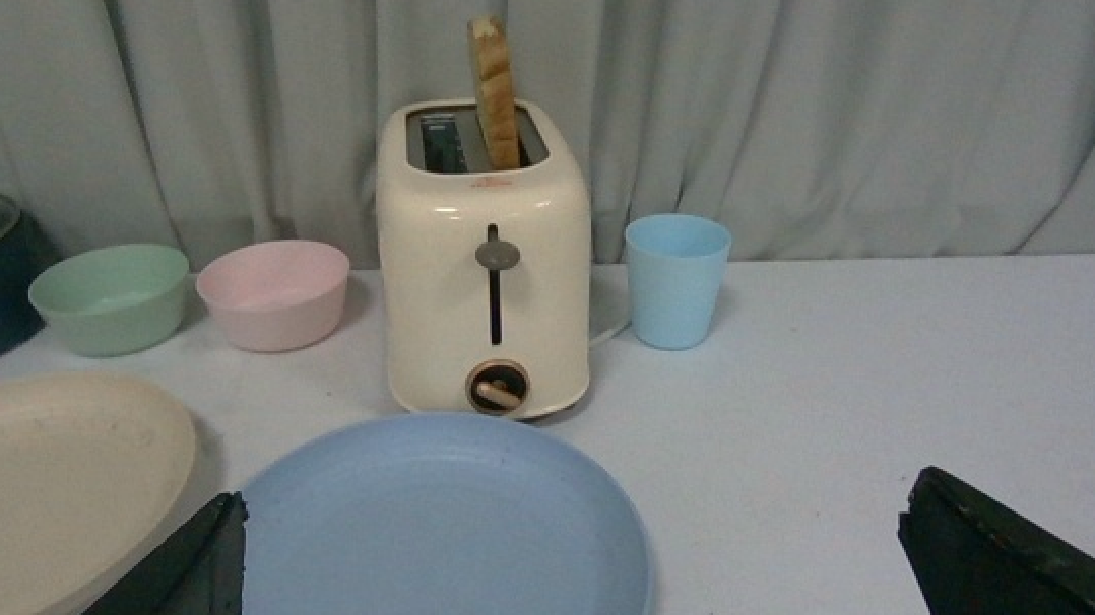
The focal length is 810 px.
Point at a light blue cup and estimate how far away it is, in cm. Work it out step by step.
Position in the image: (663, 307)
Edges: (678, 214), (678, 348)
Span in pixels = 348 − 214 = 134 px
True span ≈ 10.6 cm
Depth = focal length × true span ÷ span in pixels = 810 × 10.6 ÷ 134 = 64.1 cm
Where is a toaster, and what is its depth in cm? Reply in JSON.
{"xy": [486, 250], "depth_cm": 44.9}
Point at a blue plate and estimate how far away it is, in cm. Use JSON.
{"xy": [445, 595], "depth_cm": 40.8}
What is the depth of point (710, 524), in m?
0.46
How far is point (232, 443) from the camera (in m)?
0.53
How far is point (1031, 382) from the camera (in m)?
0.57
